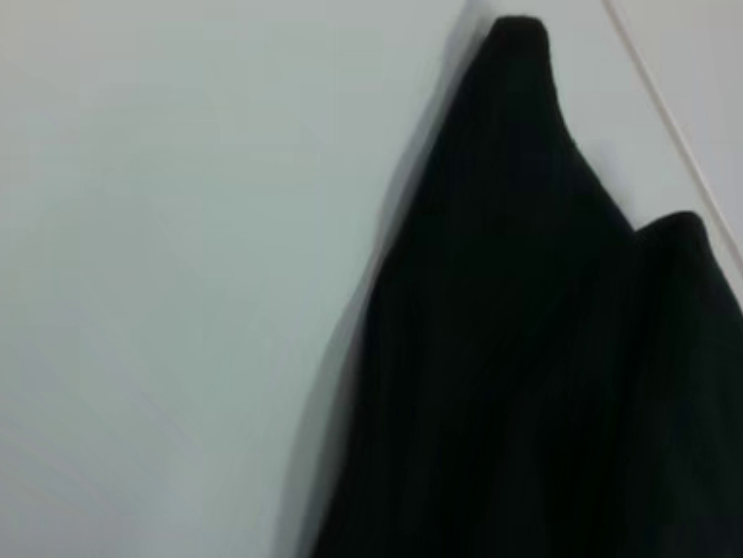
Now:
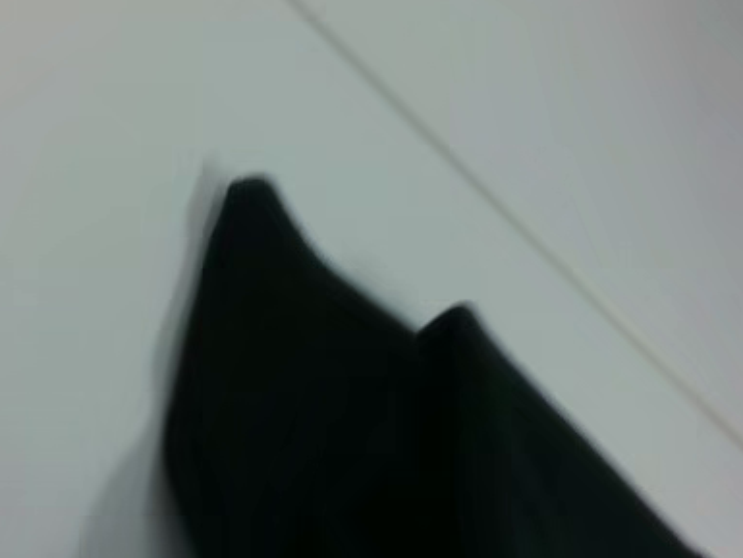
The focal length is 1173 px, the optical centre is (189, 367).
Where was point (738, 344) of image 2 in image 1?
out of view
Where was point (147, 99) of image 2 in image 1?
out of view
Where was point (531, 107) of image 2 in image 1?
out of view
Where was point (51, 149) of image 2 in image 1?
out of view
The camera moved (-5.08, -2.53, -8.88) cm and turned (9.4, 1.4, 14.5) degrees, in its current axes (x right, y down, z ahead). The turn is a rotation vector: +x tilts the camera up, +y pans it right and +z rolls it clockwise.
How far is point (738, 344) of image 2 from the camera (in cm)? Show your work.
Same point in image 1: out of view, so can't triangulate
Estimated depth ≈ 47.9 cm
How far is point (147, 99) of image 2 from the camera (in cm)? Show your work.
Same point in image 1: out of view, so can't triangulate
Estimated depth ≈ 28.4 cm
